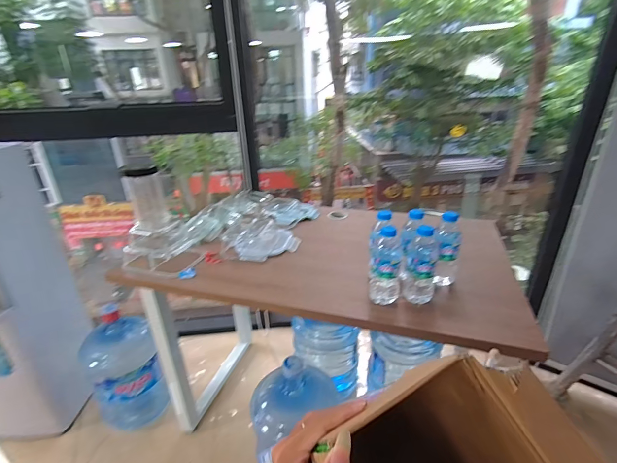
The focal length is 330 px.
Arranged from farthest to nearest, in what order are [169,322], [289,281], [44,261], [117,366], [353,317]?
[44,261] > [117,366] > [169,322] > [289,281] > [353,317]

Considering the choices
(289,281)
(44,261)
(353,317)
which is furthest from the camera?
(44,261)

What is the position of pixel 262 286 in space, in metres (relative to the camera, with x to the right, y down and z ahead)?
(-0.110, 0.132, 0.794)

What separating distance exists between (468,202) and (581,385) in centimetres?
98.1

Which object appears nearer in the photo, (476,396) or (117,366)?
(476,396)

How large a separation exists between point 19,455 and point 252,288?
1.184 meters

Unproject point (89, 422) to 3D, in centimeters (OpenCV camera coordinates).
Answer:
(-83.4, 72.7, 127.1)

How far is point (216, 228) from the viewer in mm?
1029

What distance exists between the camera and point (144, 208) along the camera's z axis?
2.727 feet

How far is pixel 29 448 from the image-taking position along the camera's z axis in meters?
1.196

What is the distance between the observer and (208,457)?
115.5cm

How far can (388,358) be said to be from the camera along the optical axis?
112.4 cm

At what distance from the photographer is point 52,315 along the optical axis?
1.428 metres

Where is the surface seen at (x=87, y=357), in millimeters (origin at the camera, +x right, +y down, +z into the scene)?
(-755, 430, 1141)

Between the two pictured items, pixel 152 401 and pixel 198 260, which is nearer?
pixel 198 260

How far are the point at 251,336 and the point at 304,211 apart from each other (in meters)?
0.729

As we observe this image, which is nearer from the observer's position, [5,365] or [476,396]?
[476,396]

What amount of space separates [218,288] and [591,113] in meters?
1.180

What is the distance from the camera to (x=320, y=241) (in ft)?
3.175

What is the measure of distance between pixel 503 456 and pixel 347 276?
50.5 cm

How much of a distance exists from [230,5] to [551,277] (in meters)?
1.453

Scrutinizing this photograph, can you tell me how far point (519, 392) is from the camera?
13.36 inches

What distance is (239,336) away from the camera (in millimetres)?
1505
